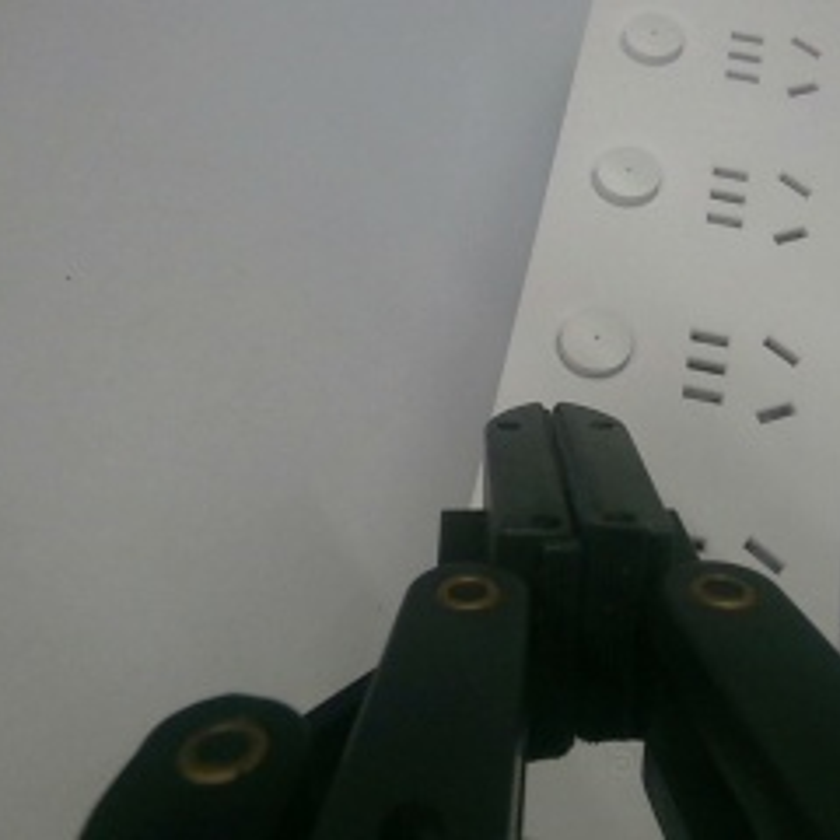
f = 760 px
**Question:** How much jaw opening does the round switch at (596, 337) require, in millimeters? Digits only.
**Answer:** 14

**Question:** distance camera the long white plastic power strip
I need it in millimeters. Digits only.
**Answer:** 152

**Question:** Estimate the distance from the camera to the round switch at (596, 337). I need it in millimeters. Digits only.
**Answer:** 147

